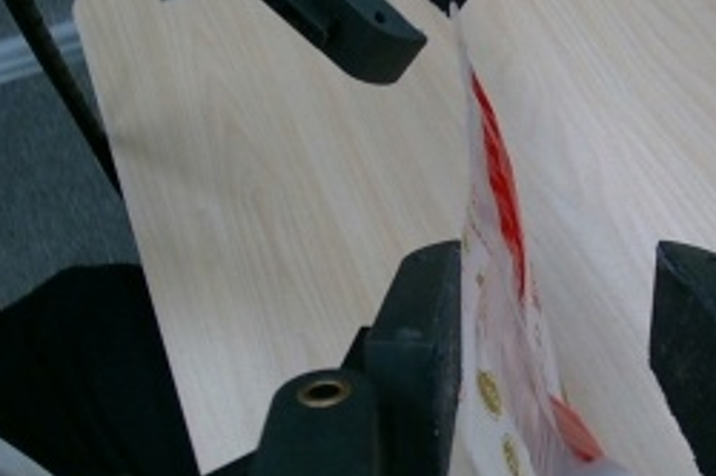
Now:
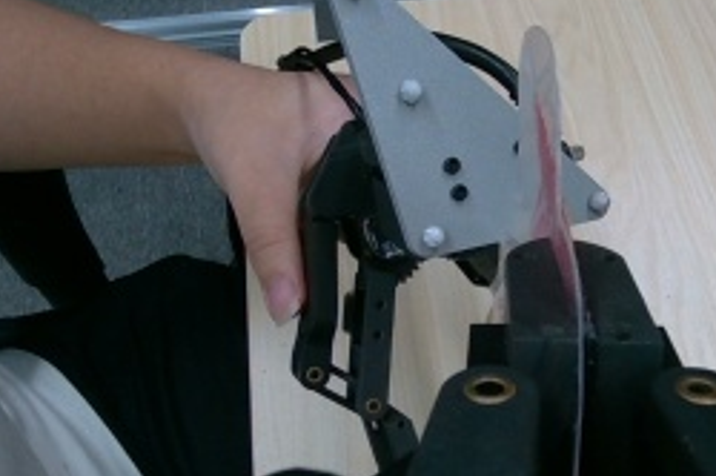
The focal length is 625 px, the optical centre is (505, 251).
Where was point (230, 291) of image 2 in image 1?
[134, 289]
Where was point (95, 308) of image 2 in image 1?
out of view
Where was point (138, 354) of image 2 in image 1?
[47, 375]
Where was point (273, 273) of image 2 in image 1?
moved
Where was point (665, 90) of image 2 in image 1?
out of view
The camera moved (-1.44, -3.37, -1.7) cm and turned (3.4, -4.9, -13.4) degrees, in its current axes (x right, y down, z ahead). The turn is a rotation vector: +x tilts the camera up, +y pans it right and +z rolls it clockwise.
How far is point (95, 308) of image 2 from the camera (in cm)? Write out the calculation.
In image 1: out of view, so can't triangulate
Estimated depth: about 43.9 cm
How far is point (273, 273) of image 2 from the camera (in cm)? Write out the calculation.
In image 1: it moved, so can't triangulate
Estimated depth: about 20.7 cm
